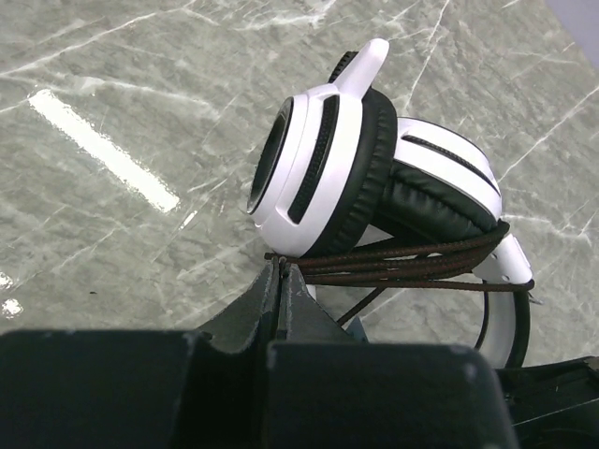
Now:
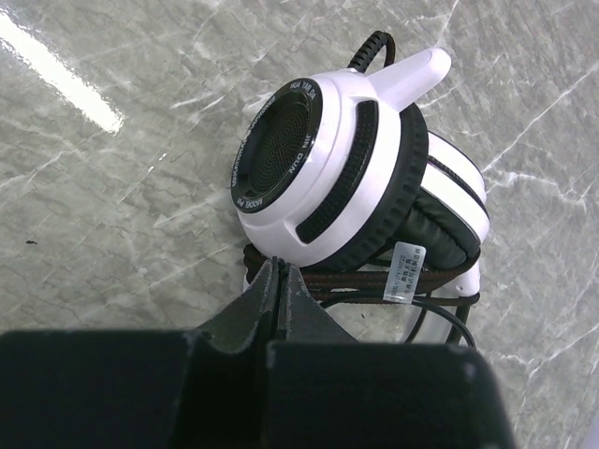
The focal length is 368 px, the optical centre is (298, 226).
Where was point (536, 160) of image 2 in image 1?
[521, 201]
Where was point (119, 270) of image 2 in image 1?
[152, 312]
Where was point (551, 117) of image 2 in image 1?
[530, 162]
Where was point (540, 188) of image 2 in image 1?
[530, 226]
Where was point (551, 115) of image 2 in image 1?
[529, 160]
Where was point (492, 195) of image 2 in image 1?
hidden
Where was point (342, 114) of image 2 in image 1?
moved
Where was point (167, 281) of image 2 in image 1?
[187, 319]
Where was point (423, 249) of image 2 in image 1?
moved
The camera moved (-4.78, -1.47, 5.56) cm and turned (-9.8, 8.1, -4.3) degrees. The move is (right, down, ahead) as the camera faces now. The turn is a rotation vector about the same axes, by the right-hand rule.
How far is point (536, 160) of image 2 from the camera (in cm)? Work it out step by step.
Same point in image 1: (521, 201)
Lens distortion: small
Corrected for the turn = (521, 201) rotated by (9.8, -8.1, 4.3) degrees = (462, 155)
Disparity in x = 462 − 536 = -74 px
Pixels from centre = 462 − 298 = 164 px
Depth = (focal length × move right − pixels from centre × move ahead) ÷ disparity = (368 × (-4.78) − 164 × 5.56) ÷ (-74) = (-1759.04 − 911.84) ÷ (-74) = -2670.88 ÷ (-74) = 36.1 cm
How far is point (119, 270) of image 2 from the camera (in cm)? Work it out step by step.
Same point in image 1: (152, 312)
Lens distortion: small
Corrected for the turn = (152, 312) rotated by (9.8, -8.1, 4.3) degrees = (88, 238)
Disparity in y = 238 − 270 = -32 px
Pixels from centre = 238 − 226 = 12 px
Depth = (focal length × move down − pixels from centre × move ahead) ÷ disparity = (368 × (-1.47) − 12 × 5.56) ÷ (-32) = (-540.96 − 66.72) ÷ (-32) = -607.68 ÷ (-32) = 19.0 cm
